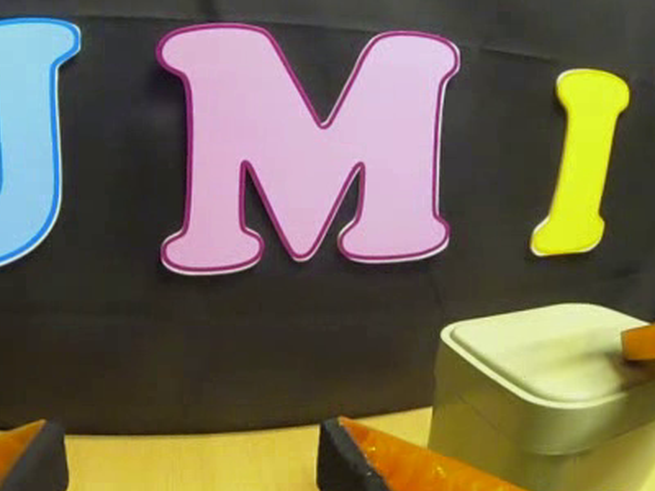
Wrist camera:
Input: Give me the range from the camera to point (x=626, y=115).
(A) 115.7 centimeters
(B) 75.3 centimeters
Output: (B) 75.3 centimeters
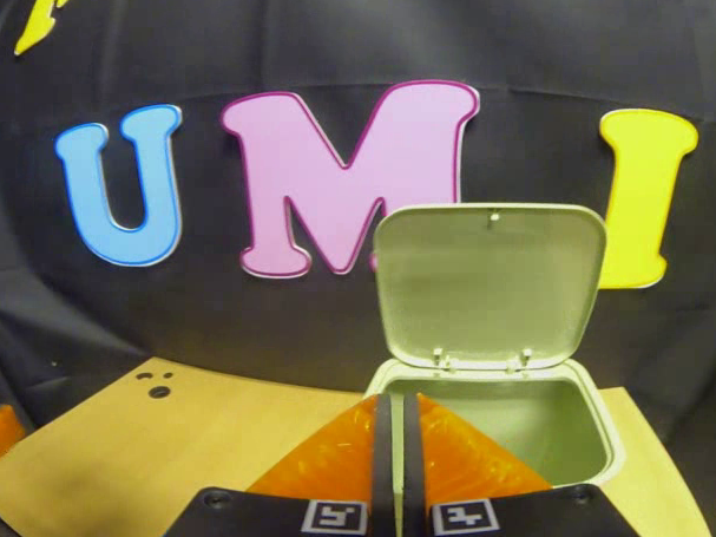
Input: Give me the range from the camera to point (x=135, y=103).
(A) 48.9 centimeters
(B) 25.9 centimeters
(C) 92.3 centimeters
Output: (A) 48.9 centimeters
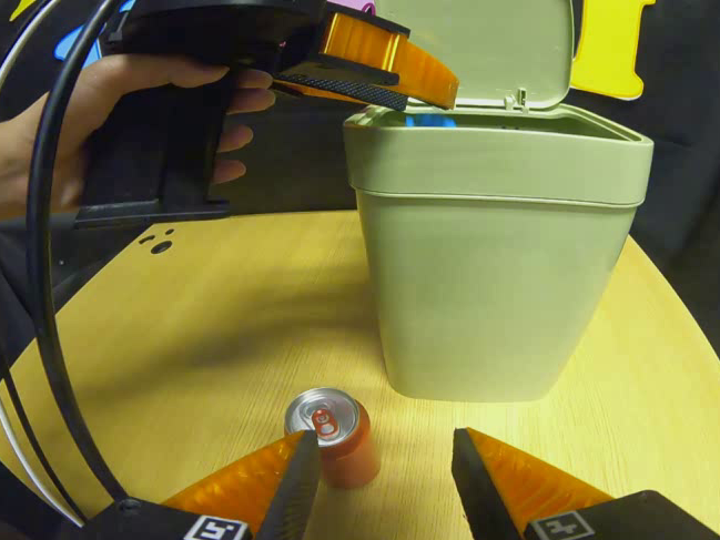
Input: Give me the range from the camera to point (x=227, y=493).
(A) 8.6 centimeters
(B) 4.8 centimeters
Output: (A) 8.6 centimeters
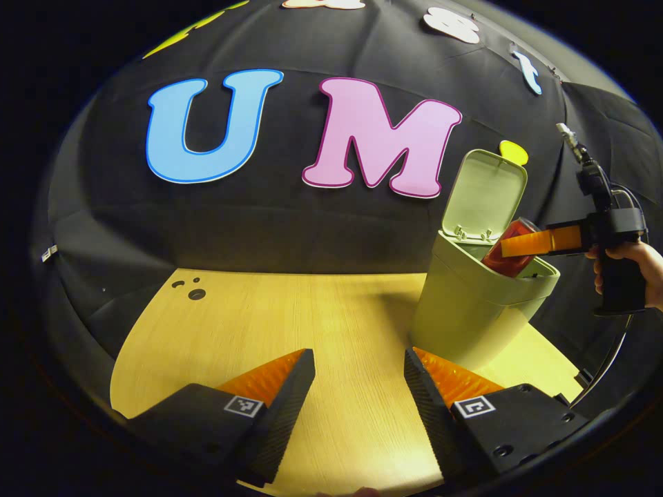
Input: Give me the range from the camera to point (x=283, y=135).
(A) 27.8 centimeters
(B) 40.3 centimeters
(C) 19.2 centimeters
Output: (B) 40.3 centimeters
